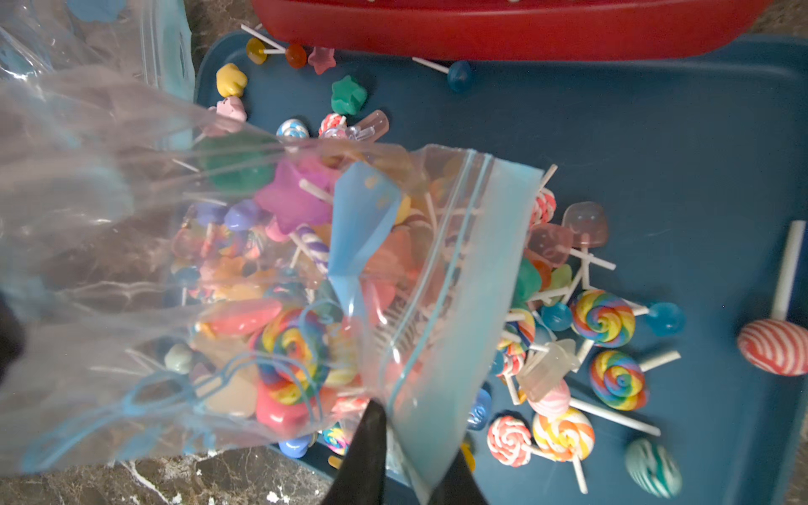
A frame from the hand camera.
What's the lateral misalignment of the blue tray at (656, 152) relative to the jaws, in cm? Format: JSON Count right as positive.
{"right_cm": 12.7}
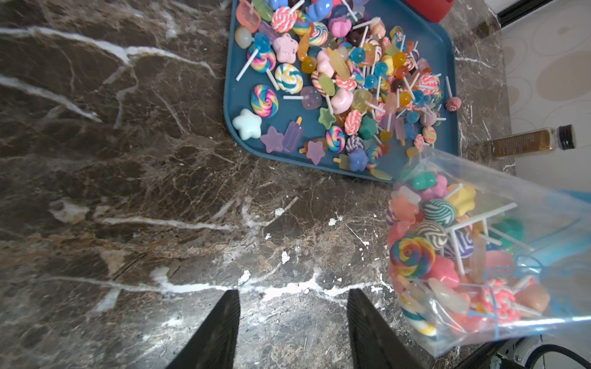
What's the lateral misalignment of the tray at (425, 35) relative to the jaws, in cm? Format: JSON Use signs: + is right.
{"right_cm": 21.9}
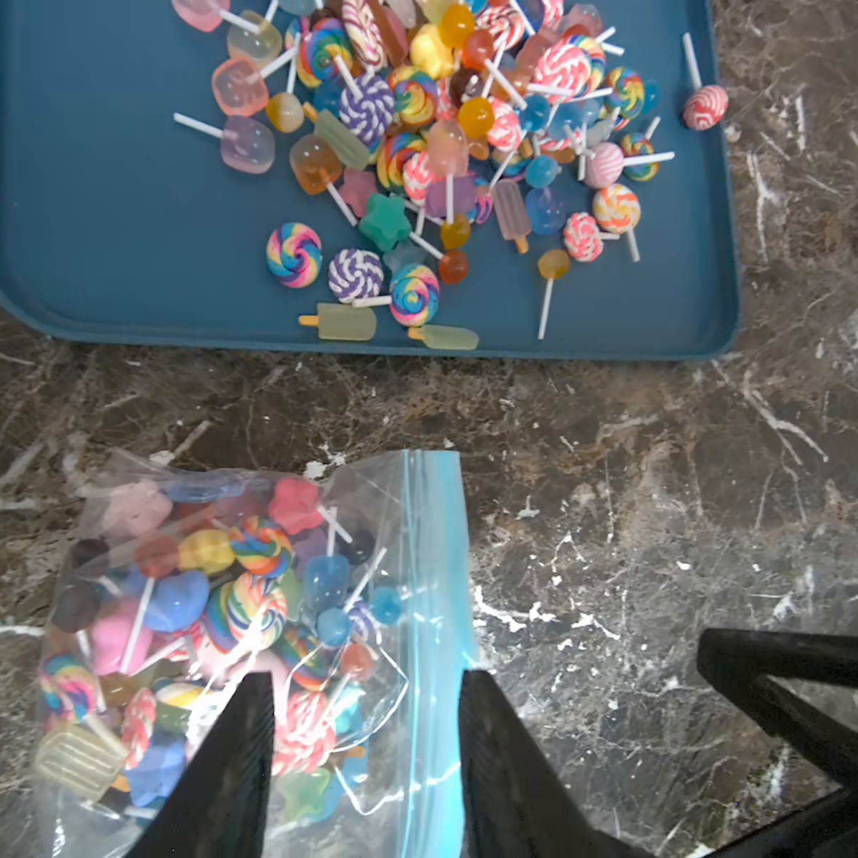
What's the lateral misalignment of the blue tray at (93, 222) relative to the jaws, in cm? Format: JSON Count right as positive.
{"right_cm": -10.6}
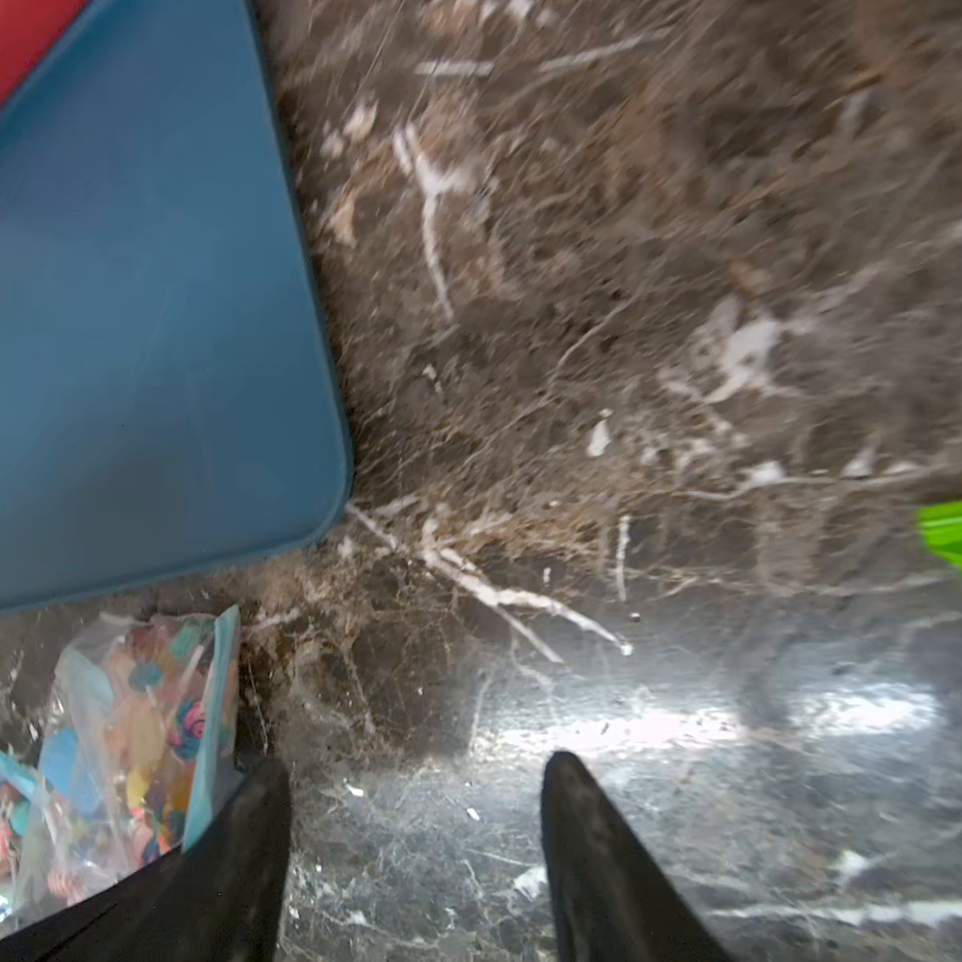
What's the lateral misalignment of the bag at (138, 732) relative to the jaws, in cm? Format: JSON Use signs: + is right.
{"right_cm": -14.9}
